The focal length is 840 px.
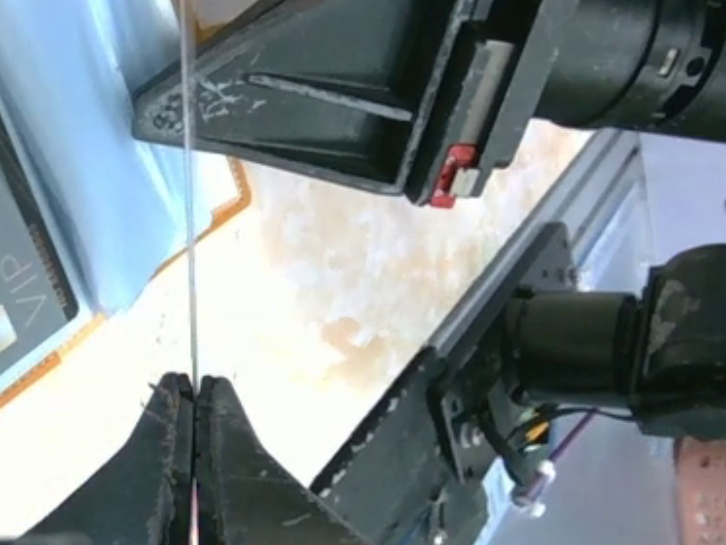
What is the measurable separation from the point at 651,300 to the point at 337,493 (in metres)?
0.20

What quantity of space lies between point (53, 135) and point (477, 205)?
30.4cm

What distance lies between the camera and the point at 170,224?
25.7cm

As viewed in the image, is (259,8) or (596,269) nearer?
(259,8)

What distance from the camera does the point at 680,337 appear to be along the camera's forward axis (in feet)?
1.37

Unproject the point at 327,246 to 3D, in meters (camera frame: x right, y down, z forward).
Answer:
(-0.016, -0.011, 0.351)

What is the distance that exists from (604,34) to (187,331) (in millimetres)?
152

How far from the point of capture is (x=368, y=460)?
0.38 metres

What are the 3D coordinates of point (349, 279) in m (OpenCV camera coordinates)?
(-0.007, 0.003, 0.366)

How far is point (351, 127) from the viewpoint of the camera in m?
0.25

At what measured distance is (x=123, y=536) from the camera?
0.08m

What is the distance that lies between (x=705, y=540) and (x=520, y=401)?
0.48 metres

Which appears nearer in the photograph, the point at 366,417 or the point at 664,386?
the point at 366,417

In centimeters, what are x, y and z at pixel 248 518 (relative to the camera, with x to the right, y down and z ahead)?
(-1.2, 2.5, 8.3)

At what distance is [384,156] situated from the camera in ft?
0.84

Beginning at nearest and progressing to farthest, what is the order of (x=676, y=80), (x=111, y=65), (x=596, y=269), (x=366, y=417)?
(x=111, y=65) → (x=676, y=80) → (x=366, y=417) → (x=596, y=269)

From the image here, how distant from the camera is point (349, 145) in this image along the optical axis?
0.835 ft

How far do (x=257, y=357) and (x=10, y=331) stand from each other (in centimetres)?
11.7

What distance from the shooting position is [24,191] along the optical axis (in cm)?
21.2

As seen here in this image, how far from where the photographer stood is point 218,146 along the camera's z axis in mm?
242

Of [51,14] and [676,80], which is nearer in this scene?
[51,14]

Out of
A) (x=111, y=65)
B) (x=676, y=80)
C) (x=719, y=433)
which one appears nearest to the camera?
(x=111, y=65)

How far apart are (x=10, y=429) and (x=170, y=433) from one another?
0.405 ft
